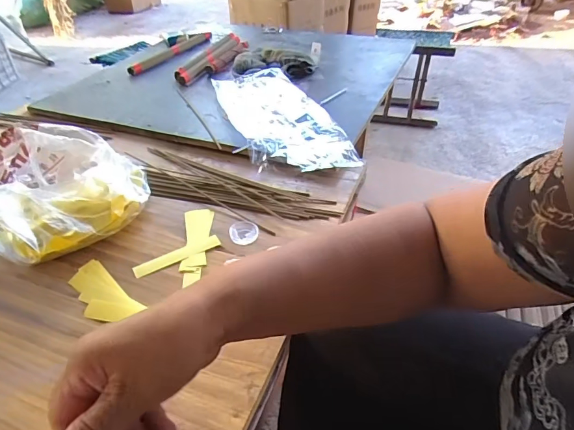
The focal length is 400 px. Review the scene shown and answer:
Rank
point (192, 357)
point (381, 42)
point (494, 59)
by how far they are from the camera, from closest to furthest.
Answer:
1. point (192, 357)
2. point (381, 42)
3. point (494, 59)

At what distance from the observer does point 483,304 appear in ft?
1.022

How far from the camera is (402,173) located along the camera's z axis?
1.361m

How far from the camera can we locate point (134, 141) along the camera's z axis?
71.9cm

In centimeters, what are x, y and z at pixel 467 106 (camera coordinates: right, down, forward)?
(76.0, -46.1, 179.3)

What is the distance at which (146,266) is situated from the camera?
0.476m

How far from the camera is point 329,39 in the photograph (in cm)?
109.1

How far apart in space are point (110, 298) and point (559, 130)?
179.9cm

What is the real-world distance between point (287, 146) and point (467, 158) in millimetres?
1051

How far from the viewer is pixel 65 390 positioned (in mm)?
212

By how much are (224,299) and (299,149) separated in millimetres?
436

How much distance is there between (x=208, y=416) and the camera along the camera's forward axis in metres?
0.339

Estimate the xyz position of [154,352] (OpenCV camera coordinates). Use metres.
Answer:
(-0.073, 0.076, 0.214)

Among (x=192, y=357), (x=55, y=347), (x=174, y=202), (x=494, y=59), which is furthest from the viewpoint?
(x=494, y=59)

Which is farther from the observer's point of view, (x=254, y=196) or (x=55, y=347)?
(x=254, y=196)

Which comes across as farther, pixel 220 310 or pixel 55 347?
pixel 55 347

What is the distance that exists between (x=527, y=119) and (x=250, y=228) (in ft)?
5.177

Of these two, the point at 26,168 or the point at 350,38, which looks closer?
the point at 26,168

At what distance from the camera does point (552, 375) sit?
0.221 metres

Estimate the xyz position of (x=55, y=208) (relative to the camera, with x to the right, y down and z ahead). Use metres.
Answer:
(-0.281, -0.008, 0.463)

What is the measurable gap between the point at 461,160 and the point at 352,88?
30.90 inches

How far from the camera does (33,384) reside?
1.167 feet

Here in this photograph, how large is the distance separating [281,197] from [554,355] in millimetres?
395
